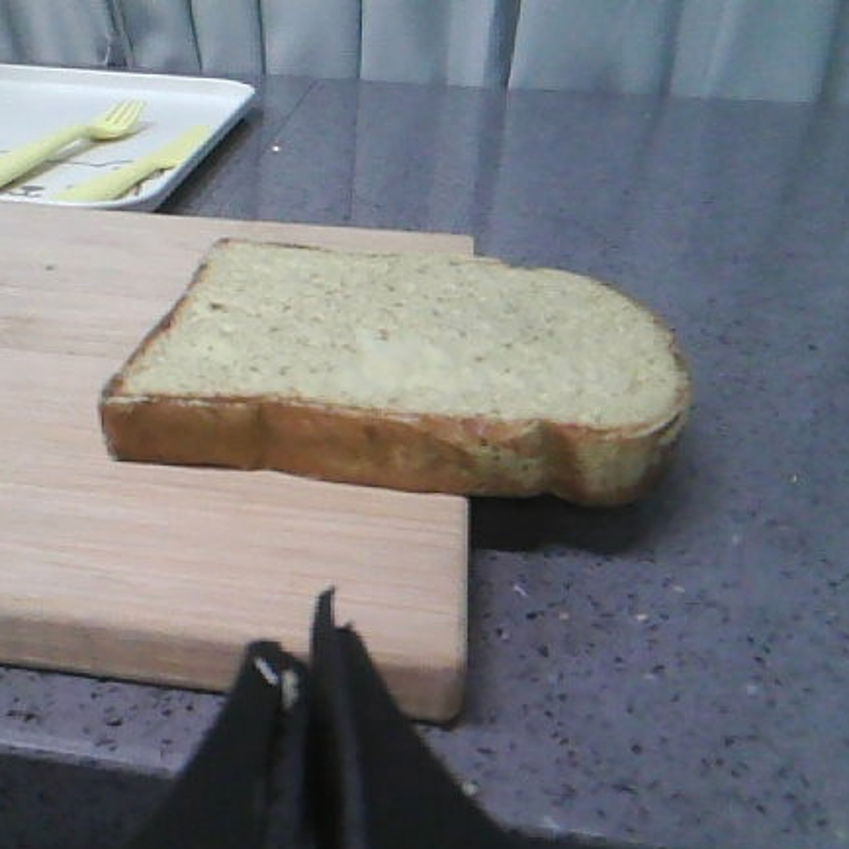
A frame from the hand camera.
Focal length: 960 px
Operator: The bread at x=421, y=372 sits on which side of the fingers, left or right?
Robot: Right
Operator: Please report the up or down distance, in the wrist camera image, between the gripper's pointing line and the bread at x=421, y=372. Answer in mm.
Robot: Up 2 mm
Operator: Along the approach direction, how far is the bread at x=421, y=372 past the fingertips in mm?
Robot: 140 mm
